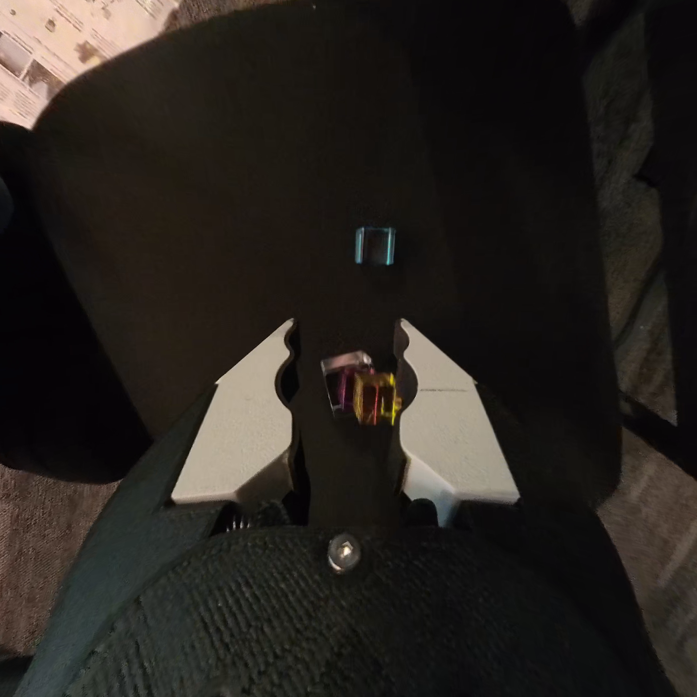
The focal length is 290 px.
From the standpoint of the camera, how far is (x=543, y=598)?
0.146 ft

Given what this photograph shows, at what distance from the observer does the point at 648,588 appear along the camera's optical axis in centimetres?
102.1

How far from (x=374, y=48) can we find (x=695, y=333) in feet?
1.12

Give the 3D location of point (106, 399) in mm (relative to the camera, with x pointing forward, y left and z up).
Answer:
(457, 378, -79)

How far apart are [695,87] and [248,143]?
1.003ft

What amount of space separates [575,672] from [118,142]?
0.983ft

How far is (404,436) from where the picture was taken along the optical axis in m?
0.08

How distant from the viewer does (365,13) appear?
18.5cm

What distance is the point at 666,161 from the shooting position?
233mm

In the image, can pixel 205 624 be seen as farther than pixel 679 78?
No

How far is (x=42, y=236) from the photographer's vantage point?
39.7 cm

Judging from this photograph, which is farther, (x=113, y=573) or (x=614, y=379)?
(x=614, y=379)

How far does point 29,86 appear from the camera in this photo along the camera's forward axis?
53.9 cm

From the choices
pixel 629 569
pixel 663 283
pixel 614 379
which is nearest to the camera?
pixel 614 379

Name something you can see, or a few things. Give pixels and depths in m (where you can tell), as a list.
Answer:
- clear cube [341,380]
- cyan cube [375,245]: 0.220 m
- yellow cube [380,399]: 0.175 m

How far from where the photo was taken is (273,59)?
0.19 meters

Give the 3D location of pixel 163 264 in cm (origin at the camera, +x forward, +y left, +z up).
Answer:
(21.9, 13.9, 6.3)

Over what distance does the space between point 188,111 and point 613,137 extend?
0.91 meters
